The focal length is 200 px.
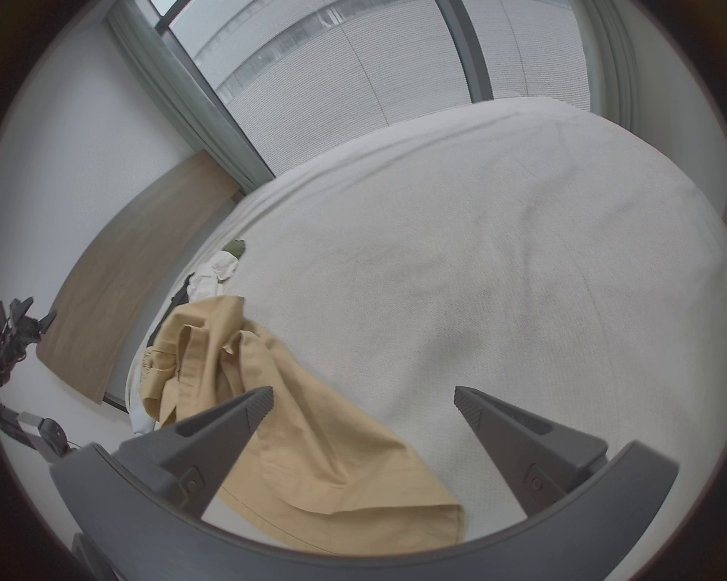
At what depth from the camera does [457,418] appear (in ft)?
0.35

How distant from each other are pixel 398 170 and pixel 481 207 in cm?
23.2

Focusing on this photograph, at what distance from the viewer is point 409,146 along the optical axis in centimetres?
44.6

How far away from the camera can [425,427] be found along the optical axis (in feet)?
0.37

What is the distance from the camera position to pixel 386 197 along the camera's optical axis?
317 mm

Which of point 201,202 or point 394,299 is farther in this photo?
point 201,202

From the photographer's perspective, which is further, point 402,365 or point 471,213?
point 471,213

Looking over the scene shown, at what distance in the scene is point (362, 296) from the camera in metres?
0.21

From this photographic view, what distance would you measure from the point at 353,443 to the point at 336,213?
0.36 m

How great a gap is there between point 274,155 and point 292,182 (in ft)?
2.05

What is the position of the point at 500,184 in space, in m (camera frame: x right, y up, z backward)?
(0.195, 0.152, -0.221)

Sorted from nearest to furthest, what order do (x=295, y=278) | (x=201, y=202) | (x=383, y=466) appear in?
(x=383, y=466), (x=295, y=278), (x=201, y=202)

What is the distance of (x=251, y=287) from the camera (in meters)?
0.35

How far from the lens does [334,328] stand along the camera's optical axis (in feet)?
0.66

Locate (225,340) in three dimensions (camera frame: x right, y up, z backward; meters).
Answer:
(-0.144, -0.051, -0.176)

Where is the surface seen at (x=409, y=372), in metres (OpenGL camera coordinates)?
(0.036, -0.062, -0.142)

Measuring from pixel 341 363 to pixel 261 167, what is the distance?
4.641 ft

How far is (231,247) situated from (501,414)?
617mm

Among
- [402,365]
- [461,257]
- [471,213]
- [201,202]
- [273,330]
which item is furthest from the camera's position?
[201,202]

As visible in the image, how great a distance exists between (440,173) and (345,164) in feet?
1.24

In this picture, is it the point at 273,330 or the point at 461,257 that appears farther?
the point at 273,330

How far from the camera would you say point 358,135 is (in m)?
0.95

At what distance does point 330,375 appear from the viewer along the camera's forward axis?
0.17 m
